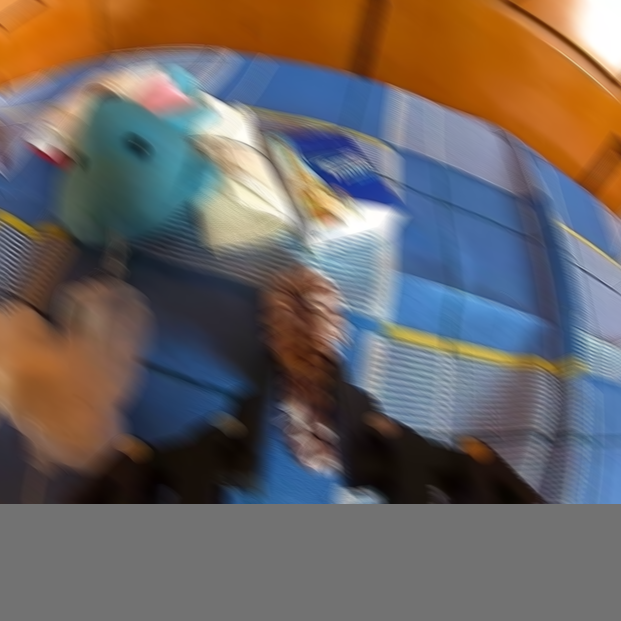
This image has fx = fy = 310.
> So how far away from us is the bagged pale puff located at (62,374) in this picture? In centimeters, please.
6.9
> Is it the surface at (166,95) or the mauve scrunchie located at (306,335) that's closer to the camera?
mauve scrunchie located at (306,335)
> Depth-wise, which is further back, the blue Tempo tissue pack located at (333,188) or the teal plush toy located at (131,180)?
blue Tempo tissue pack
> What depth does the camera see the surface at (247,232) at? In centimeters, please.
15.2
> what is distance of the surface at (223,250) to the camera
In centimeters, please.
14.9
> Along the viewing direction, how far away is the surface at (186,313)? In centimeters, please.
12.8
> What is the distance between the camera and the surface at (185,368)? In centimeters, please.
11.4
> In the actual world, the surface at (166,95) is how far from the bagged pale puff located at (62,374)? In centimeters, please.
15.7
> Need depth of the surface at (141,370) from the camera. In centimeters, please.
10.9
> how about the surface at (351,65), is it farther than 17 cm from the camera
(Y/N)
Y
